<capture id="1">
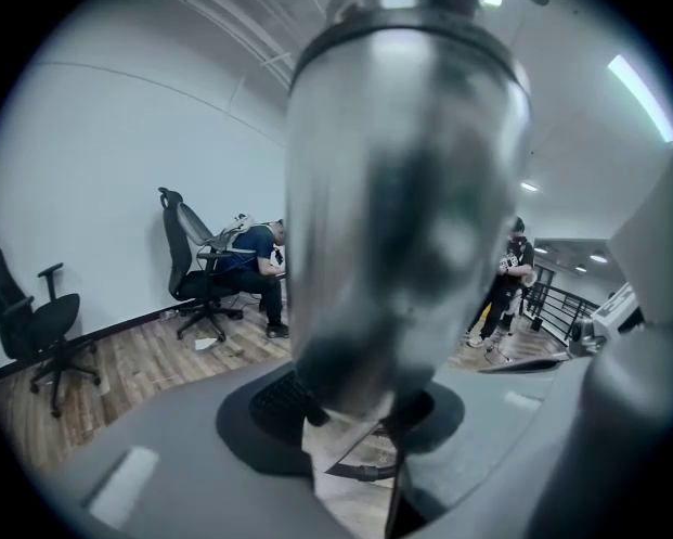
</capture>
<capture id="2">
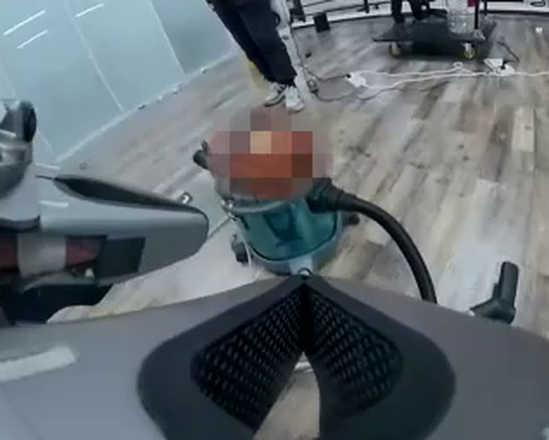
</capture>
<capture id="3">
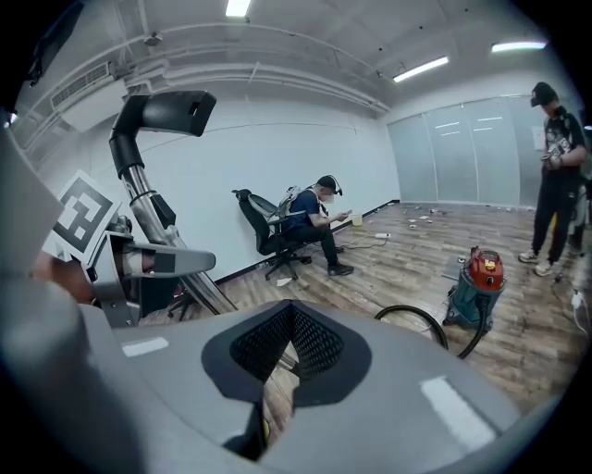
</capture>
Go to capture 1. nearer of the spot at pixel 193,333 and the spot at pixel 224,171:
spot at pixel 193,333
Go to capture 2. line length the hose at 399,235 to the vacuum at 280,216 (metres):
0.29
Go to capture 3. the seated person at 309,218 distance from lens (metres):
1.43
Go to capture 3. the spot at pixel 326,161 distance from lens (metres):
2.49
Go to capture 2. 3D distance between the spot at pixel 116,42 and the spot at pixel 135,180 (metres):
2.69
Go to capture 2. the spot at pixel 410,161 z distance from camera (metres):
0.98
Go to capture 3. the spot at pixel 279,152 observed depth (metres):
2.06
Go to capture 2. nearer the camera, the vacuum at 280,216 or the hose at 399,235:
hose
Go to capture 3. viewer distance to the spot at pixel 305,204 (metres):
1.40
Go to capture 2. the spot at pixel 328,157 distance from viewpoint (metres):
1.17
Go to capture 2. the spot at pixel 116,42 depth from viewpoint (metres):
2.88
